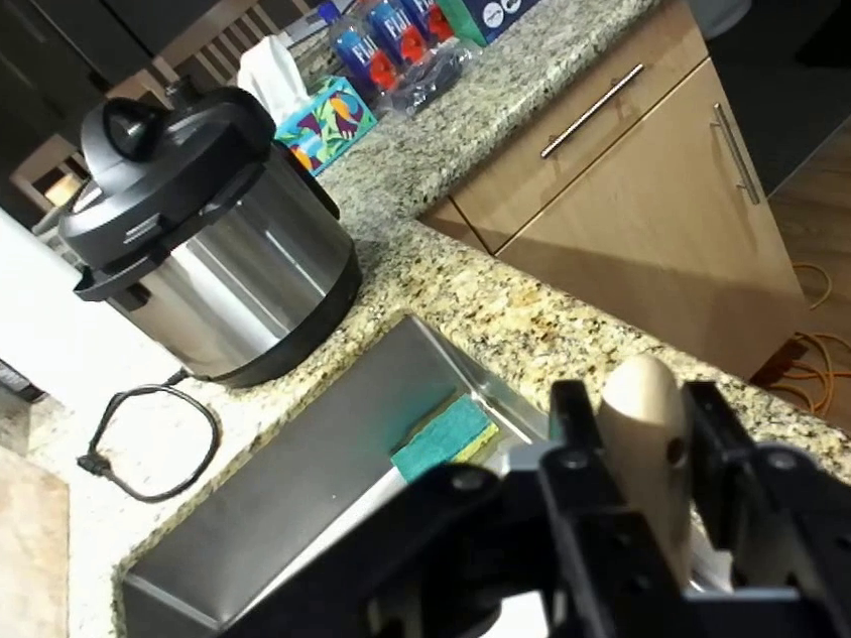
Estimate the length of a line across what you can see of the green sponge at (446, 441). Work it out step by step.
Actual size ≈ 11.4 cm
Endpoints: (404, 480), (483, 409)
Size in the image = √((483 - 404)² + (480 - 409)²) = 106 px
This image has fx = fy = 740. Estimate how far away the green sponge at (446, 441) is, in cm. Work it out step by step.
Depth = focal length × actual size / size in the image = 740 × 11.4 / 106 = 79.6 cm
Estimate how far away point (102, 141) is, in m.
0.67
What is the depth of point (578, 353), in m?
0.57
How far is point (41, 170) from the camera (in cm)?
189.7
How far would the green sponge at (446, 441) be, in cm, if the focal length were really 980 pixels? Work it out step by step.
Depth = focal length × actual size / size in the image = 980 × 11.4 / 106 = 105.4 cm
